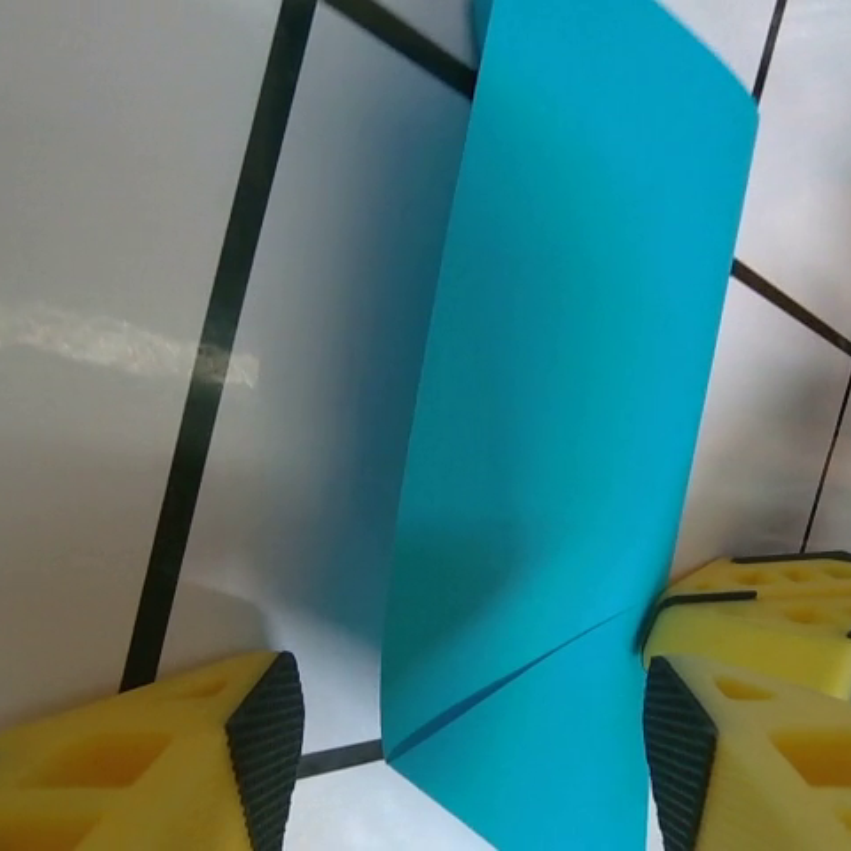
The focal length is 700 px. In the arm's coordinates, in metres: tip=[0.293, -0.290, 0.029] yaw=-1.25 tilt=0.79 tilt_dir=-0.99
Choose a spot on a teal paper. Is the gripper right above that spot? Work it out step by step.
Teal paper: pixel (605, 158)
Where the gripper would land: (400, 638)
Gap right in the picture ≈ 0.045 m
Gap up in the picture ≈ 0.069 m
Picture right, in the arm's axes = (cos(yaw), sin(yaw)) = (cos(-1.25), sin(-1.25)) = (0.315, -0.949)
Picture up, in the arm's axes = (-sin(yaw), cos(yaw)) = (0.949, 0.315)
Move = gap right * picture right + gap up * picture up = 0.045 * (0.315, -0.949) + 0.069 * (0.949, 0.315) = (0.080, -0.021) m
Target = tip + move = (0.293, -0.290) + (0.080, -0.021) = (0.373, -0.311) m
Length of the move = sqrt(0.080^2 + (-0.021)^2) = 0.083 m
Lined up (within 0.02 m)? 0.083 >= 0.02, so no
